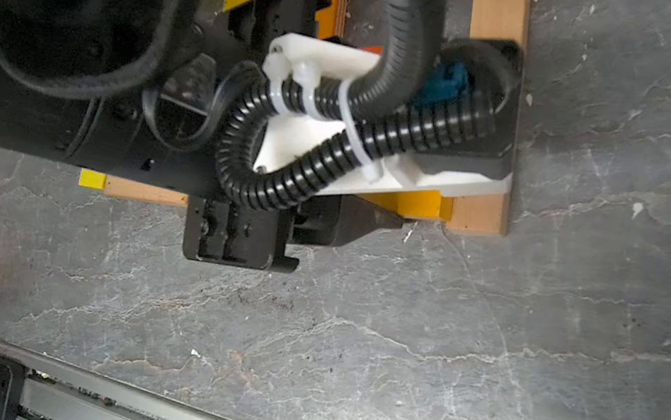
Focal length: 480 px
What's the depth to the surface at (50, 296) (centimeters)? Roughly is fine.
44 cm
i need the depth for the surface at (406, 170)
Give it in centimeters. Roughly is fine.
14 cm
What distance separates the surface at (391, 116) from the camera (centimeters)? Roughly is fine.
12 cm
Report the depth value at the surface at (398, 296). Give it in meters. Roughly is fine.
0.27 m
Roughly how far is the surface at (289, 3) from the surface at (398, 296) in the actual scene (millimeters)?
149 mm
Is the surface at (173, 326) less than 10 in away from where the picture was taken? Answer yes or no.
No
